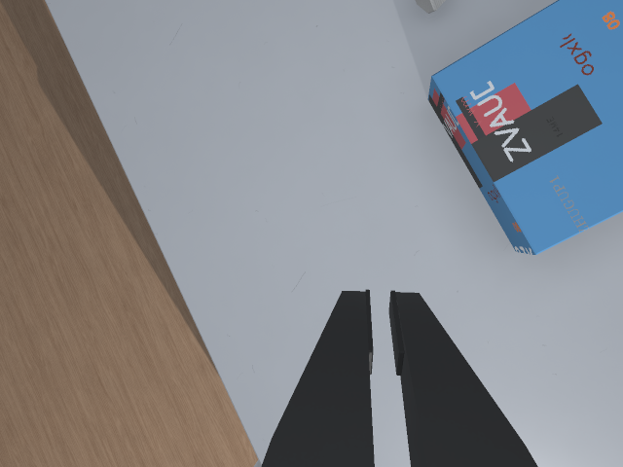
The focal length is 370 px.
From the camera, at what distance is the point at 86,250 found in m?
1.052

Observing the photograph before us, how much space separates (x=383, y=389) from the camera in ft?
0.796

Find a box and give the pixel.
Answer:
(569, 122)

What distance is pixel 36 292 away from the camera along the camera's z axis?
1091mm

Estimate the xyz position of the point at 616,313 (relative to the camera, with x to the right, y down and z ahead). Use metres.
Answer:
(0.183, 0.048, 0.207)

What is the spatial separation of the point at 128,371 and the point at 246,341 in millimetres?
910

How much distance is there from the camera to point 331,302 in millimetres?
252

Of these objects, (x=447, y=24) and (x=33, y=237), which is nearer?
(x=447, y=24)

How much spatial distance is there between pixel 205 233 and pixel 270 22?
155mm

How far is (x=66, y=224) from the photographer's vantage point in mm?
1067

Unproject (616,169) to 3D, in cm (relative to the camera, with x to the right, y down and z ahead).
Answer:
(15.5, -3.2, 17.5)

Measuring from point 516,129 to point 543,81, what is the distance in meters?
0.028

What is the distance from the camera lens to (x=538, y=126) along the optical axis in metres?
0.185

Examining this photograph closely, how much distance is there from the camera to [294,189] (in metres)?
0.259

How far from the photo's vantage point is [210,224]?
0.901 feet

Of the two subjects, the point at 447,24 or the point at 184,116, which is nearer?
the point at 447,24

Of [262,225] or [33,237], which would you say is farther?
[33,237]

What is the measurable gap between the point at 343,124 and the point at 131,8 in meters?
0.186
